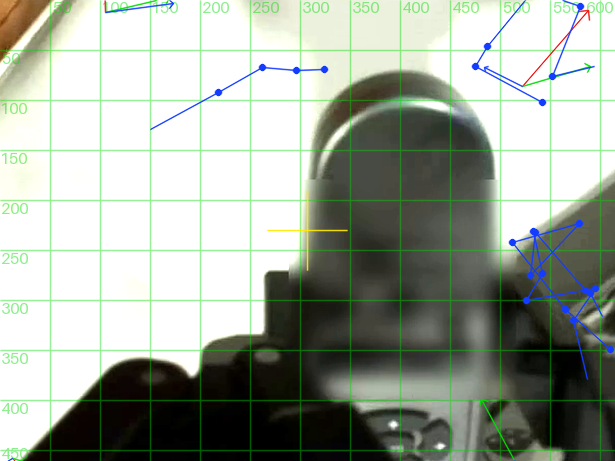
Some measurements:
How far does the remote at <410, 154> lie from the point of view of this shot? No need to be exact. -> 15 centimeters.
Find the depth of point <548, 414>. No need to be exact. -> 14 centimeters.
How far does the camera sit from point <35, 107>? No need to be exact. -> 32 centimeters.
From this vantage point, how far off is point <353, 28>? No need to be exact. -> 31 centimeters.
